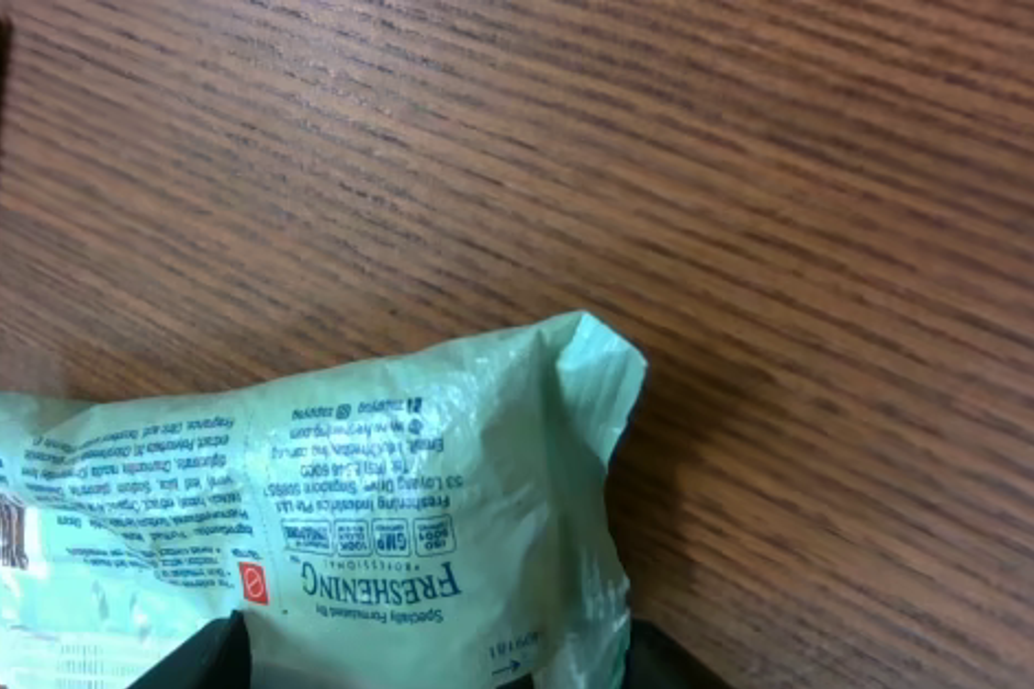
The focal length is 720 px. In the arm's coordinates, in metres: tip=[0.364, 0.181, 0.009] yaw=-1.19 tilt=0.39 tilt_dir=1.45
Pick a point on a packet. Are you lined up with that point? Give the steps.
Packet: pixel (356, 501)
Where the gripper would land: (433, 654)
Offset right in the image ~ -0.005 m
Offset up in the image ~ 0.025 m
Image right, in the arm's axes = (cos(yaw), sin(yaw)) = (cos(-1.19), sin(-1.19)) = (0.372, -0.928)
Image up, in the arm's axes = (-sin(yaw), cos(yaw)) = (0.928, 0.372)
Move = offset right * image right + offset up * image up = -0.005 * (0.372, -0.928) + 0.025 * (0.928, 0.372) = (0.021, 0.014) m
Target = tip + move = (0.364, 0.181) + (0.021, 0.014) = (0.385, 0.195) m
Length of the move = sqrt(0.021**2 + 0.014**2) = 0.025 m
Lined up (within 0.02 m)? 0.025 >= 0.02, so no
